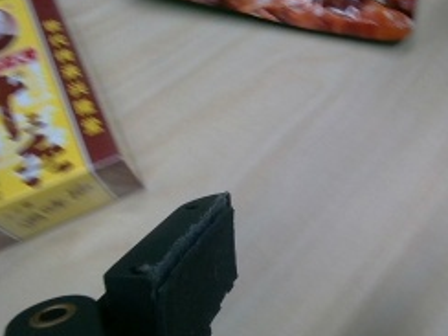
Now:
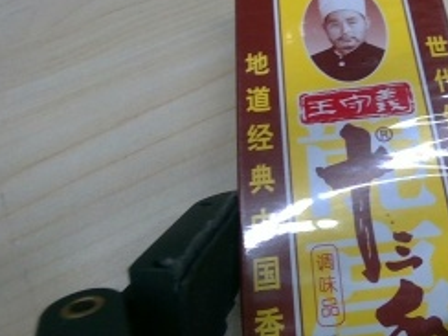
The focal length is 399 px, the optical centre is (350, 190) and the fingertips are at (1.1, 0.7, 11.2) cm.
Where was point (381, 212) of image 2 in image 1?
[17, 108]
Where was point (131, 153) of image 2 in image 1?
out of view
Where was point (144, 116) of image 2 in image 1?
out of view
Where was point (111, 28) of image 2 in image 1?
out of view
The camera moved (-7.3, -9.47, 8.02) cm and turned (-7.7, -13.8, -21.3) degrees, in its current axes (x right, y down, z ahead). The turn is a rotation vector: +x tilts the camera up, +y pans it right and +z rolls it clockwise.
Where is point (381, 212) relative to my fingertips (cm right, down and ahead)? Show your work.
Same point in image 1: (17, 108)
Lens distortion: small
Without the rotation = (17, 108) rotated by (7.7, 13.8, 21.3) degrees = (195, -23)
Shift in y = -23 - 212 = -235 px
Pixels from centre = -23 - 190 = -213 px
Depth = (focal length * move down - pixels from centre * move ahead) / shift = (399 * (-9.47) - (-213) * 8.02) / (-235) = (-3778.53 - (-1708.26)) / (-235) = -2070.27 / (-235) = 8.8 cm
Right of the camera = (x - centre x) * depth / focal length = (381 - 350) * 8.8 / 399 = 0.7 cm
Down from the camera = (y - centre y) * depth / focal length = (212 - 190) * 8.8 / 399 = 0.5 cm
Offset = (right, down, depth) - fingertips = (0.7, 0.5, 8.8) - (1.1, 0.7, 11.2) = (-0.4, -0.2, -2.4) cm
Would closing now pinch that exact spot? yes
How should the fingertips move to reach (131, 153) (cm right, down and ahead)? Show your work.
Same point in image 1: out of view, so can't triangulate
Depth: about 12.1 cm
Right of the camera = (x - centre x) * depth / focal length = (131 - 350) * 12.1 / 399 = -6.6 cm
Down from the camera = (y - centre y) * depth / focal length = (153 - 190) * 12.1 / 399 = -1.1 cm
Offset = (right, down, depth) - fingertips = (-6.6, -1.1, 12.1) - (1.1, 0.7, 11.2) = (-7.7, -1.8, 0.9) cm
Would closing now pinch that exact spot? no
